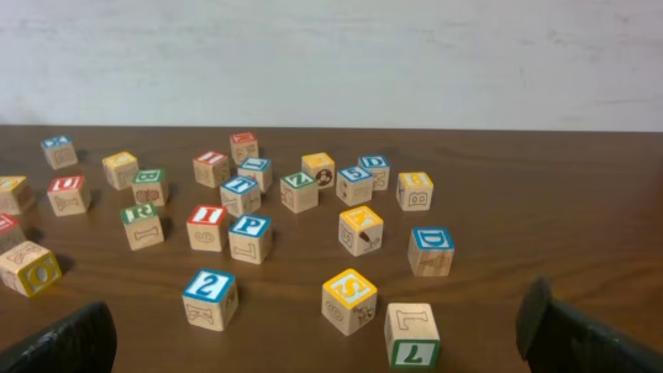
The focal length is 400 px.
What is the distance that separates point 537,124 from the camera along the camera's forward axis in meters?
0.619

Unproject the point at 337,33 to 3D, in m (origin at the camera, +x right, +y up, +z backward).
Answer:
(0.008, 0.207, -0.545)

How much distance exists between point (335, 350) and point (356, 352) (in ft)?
0.048

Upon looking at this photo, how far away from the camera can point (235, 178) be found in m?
0.411

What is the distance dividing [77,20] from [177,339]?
0.477 metres

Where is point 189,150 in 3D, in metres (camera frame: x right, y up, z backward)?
(-0.195, 0.050, -0.540)

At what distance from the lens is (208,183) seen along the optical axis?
1.489 feet

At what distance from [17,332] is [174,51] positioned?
40.2 centimetres

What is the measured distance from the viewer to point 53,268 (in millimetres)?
315

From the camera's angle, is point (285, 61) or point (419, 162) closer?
point (419, 162)

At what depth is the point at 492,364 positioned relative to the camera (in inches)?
10.60

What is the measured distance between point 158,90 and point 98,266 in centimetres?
32.2

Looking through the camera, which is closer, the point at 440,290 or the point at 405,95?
the point at 440,290

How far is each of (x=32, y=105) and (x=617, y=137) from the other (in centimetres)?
87.2

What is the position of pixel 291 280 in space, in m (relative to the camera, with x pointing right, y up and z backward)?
(-0.033, -0.079, -0.333)

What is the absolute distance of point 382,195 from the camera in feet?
1.471

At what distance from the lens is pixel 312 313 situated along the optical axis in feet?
0.996

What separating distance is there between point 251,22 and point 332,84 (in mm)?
140

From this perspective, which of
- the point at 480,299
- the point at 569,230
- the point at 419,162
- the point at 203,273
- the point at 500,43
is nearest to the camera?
the point at 203,273

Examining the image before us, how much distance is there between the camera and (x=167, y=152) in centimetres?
53.2

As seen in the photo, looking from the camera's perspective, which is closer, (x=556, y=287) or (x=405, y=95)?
(x=556, y=287)

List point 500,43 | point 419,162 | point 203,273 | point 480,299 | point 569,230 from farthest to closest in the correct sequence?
point 500,43
point 419,162
point 569,230
point 480,299
point 203,273

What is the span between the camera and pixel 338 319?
28.5cm
